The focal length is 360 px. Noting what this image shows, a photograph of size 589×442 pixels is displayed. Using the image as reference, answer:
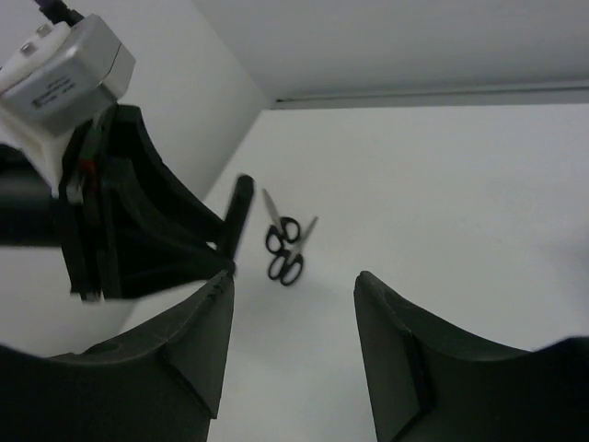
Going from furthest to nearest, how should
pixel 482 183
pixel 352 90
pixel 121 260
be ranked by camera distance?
pixel 352 90 > pixel 482 183 > pixel 121 260

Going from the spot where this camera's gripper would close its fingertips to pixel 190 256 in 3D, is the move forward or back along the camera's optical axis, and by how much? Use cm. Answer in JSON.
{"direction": "forward", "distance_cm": 8.3}

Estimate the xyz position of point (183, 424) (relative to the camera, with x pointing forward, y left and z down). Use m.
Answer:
(0.082, 0.026, 0.046)

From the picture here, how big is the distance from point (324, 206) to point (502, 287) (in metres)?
0.27

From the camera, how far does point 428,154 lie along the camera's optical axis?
1.659 feet

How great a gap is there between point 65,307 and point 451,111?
2.480 feet

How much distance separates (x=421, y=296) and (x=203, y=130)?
613 millimetres

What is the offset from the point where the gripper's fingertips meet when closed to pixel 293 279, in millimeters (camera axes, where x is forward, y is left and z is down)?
(367, 6, 56)

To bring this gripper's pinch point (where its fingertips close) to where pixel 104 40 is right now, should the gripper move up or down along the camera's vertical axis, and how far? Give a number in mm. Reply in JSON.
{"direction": "up", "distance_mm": 98}

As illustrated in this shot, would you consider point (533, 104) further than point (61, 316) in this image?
No

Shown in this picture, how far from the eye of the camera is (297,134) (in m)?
0.70

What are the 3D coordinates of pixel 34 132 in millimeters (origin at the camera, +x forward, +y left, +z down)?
(146, 108, -37)

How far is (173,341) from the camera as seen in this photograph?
7.9 centimetres

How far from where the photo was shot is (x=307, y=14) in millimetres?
614

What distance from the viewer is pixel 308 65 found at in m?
0.72

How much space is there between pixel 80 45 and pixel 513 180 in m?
0.44

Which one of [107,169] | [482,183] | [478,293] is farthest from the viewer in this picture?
[482,183]

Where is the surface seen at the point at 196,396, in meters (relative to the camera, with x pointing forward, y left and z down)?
(0.093, 0.026, 0.045)

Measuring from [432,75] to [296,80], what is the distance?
0.30m

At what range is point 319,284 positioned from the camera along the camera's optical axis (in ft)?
1.61

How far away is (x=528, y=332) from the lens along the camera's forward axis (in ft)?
1.10

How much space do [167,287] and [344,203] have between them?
344 millimetres

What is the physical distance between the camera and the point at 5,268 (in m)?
0.60

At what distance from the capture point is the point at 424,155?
0.51 meters

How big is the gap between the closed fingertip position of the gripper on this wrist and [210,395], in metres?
0.06

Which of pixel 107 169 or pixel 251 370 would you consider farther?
pixel 251 370

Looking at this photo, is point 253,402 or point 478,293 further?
point 253,402
